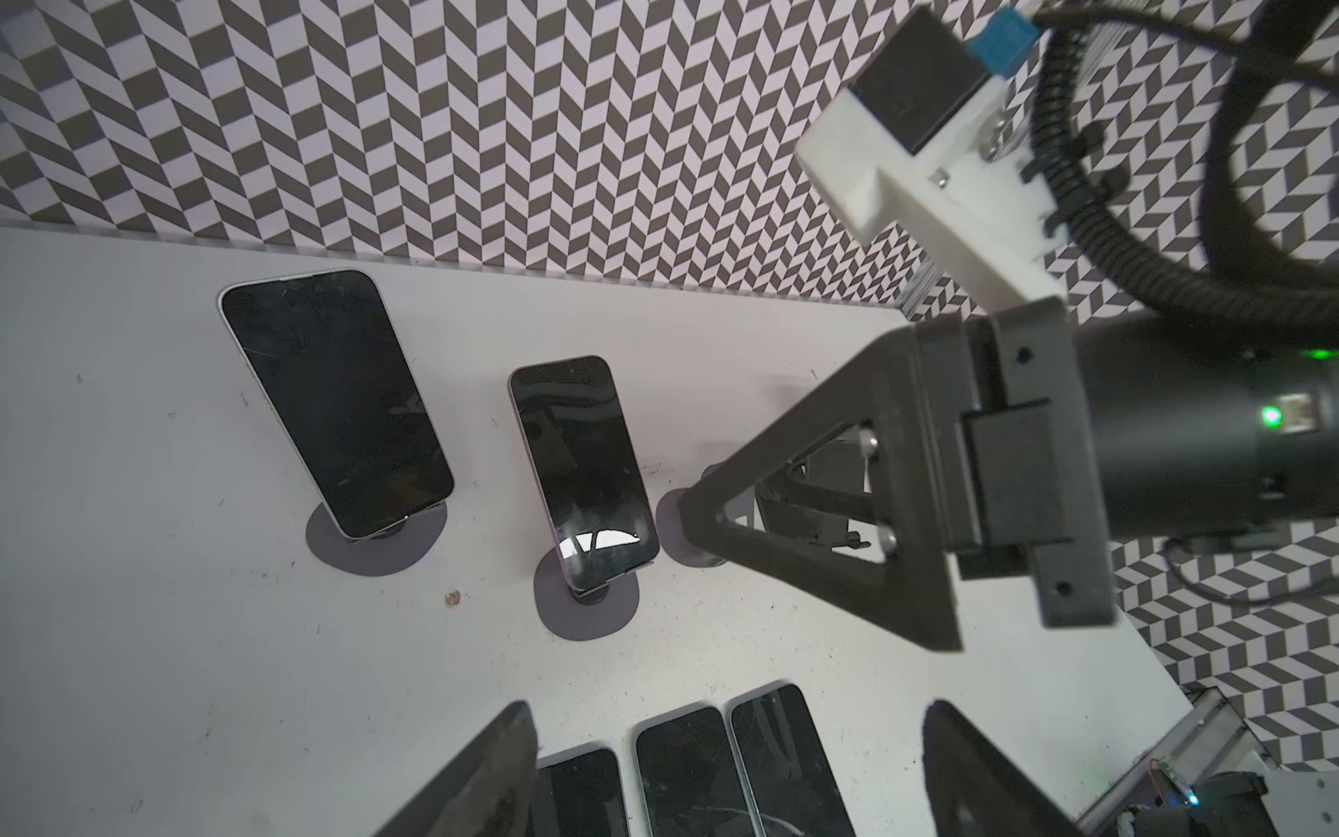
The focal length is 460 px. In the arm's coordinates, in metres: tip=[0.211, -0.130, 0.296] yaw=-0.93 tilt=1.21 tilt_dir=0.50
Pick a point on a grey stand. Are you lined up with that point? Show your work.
Grey stand: at (374, 556)
Going straight down, the gripper lands: below the image
Offset right in the image ~ -0.164 m
Offset up in the image ~ 0.153 m
Image right, in the arm's axes = (cos(yaw), sin(yaw)) = (cos(-0.93), sin(-0.93)) = (0.598, -0.802)
Image up, in the arm's axes = (-sin(yaw), cos(yaw)) = (0.802, 0.598)
Move = offset right * image right + offset up * image up = -0.164 * (0.598, -0.802) + 0.153 * (0.802, 0.598) = (0.025, 0.223) m
Target = tip + move = (0.211, -0.130) + (0.025, 0.223) = (0.236, 0.093) m
Length of the move = sqrt(0.025**2 + 0.223**2) = 0.224 m
Lined up (within 0.02 m)? 0.224 >= 0.02, so no
